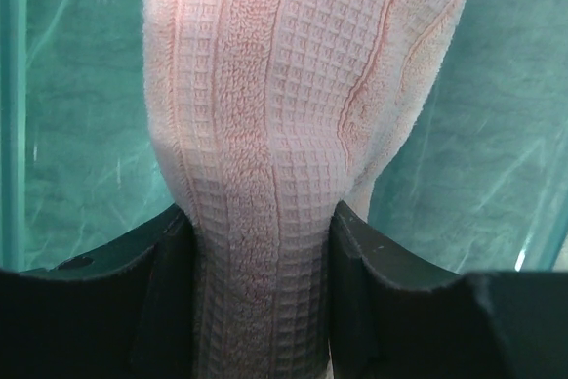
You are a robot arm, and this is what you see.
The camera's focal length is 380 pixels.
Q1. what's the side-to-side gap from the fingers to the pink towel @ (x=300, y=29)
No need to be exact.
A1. 1 cm to the right.

